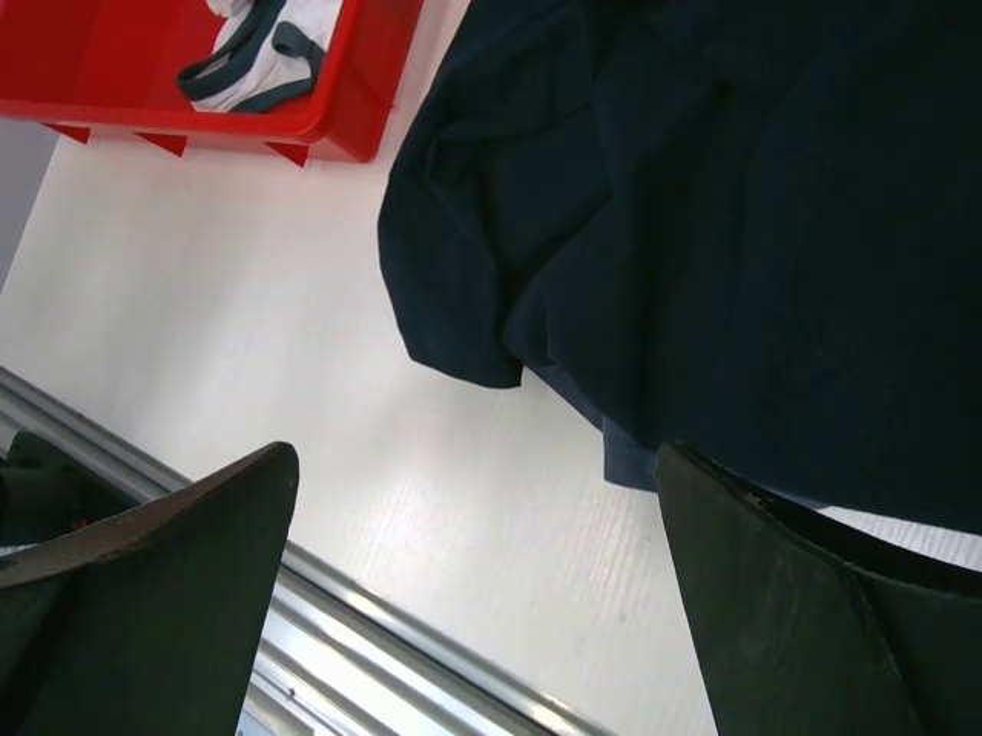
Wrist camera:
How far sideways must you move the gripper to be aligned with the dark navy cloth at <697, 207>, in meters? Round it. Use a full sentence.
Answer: The sideways correction needed to align the end effector with the dark navy cloth at <697, 207> is 0.09 m to the right.
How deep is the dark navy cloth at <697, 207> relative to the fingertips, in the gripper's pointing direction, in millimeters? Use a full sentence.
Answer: The fingertips would draw even with the dark navy cloth at <697, 207> after a forward move of 139 mm.
